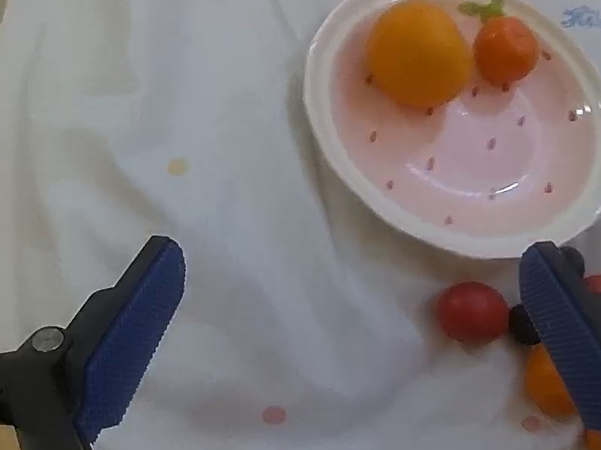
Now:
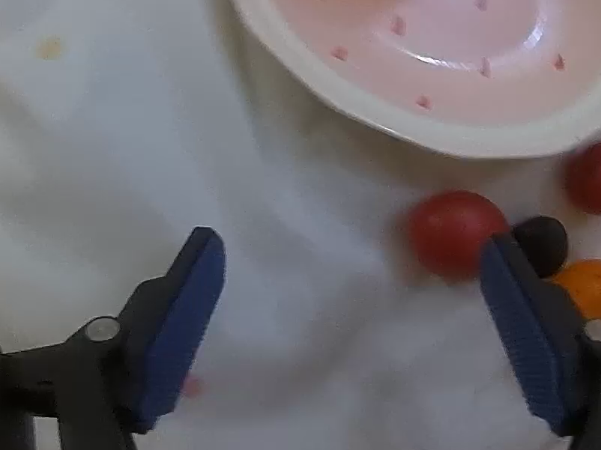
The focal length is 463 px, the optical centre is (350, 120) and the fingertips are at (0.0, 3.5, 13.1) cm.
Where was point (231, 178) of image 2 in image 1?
[313, 272]
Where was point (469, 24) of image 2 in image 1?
[482, 161]
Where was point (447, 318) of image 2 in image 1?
[464, 373]
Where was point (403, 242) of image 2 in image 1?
[433, 318]
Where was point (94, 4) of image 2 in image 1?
[211, 137]
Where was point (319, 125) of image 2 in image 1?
[375, 236]
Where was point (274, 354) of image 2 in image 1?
[340, 397]
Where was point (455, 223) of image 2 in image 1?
[470, 304]
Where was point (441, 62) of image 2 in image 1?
[460, 191]
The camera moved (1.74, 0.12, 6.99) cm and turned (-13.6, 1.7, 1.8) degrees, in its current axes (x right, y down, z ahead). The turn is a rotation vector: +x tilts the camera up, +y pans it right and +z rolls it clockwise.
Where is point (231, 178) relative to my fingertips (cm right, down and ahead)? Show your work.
Same point in image 1: (313, 272)
Lens distortion: small
With the camera's turn undone = (313, 272) rotated by (13.6, -1.7, -1.8) degrees = (304, 159)
Parallax in x = 304 - 231 = 73 px
Pixels from centre = 304 - 350 = -46 px
Depth = (focal length × move right - pixels from centre × move ahead) / parallax = (463 × 1.74 - (-46) × 6.99) / 73 = (805.62 - (-321.54)) / 73 = 1127.16 / 73 = 15.4 cm
Right of the camera = (x - centre x) × depth / focal length = (231 - 350) × 15.4 / 463 = -4.0 cm
Down from the camera = (y - centre y) × depth / focal length = (178 - 120) × 15.4 / 463 = 1.9 cm
From the fingertips = (right, down, depth) - fingertips = (-4.0, 1.9, 15.4) - (0.0, 3.5, 13.1) = (-4.0, -1.6, 2.3) cm
Between the fingers? no
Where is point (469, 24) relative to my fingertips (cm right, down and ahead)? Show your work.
Same point in image 1: (482, 161)
Lens distortion: too large to triangulate
Depth by eye ≈ 19.6 cm
Right of the camera ≈ 5.3 cm
Down from the camera ≈ -4.2 cm
From the fingertips = (right, down, depth) - fingertips = (5.3, -4.2, 19.6) - (0.0, 3.5, 13.1) = (5.3, -7.7, 6.5) cm
Between the fingers? no
